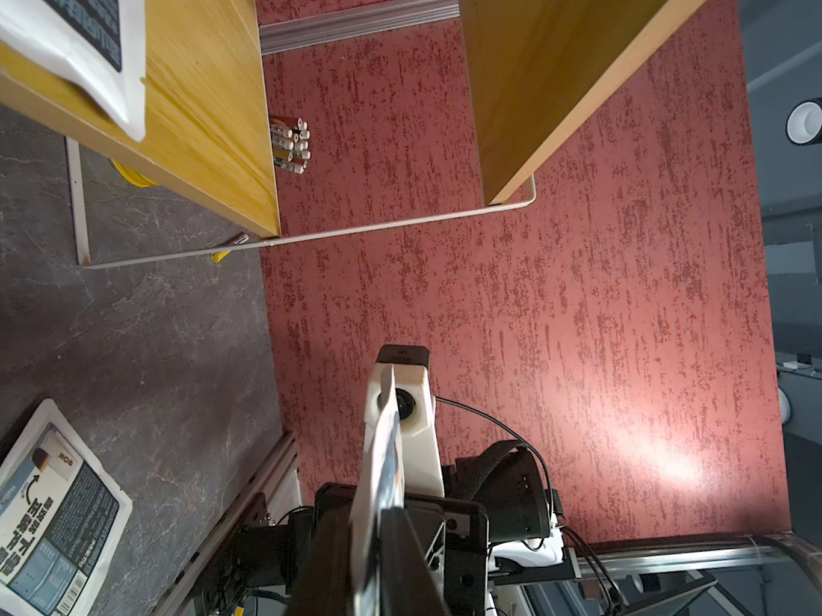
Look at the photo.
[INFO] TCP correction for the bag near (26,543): left 20.3 cm / down 14.5 cm
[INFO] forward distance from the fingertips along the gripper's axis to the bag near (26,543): 9.3 cm
